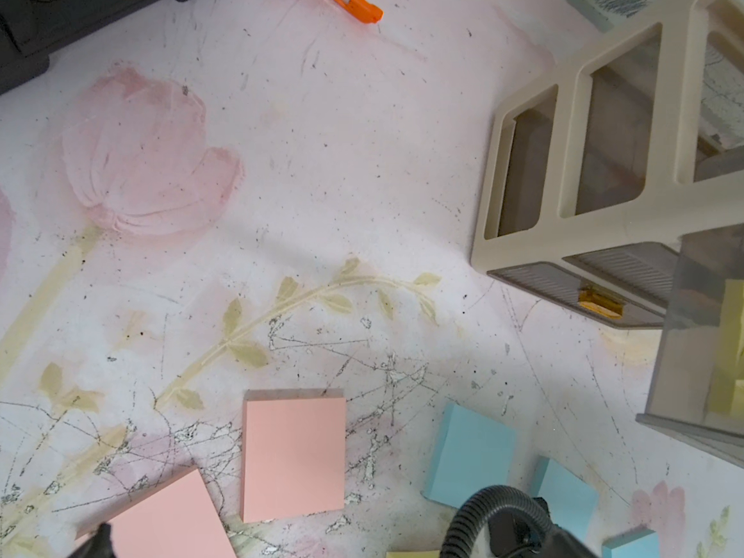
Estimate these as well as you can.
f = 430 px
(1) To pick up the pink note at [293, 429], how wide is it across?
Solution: 7.5cm, roughly.
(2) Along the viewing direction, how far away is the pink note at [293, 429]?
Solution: Its depth is about 30.8cm.
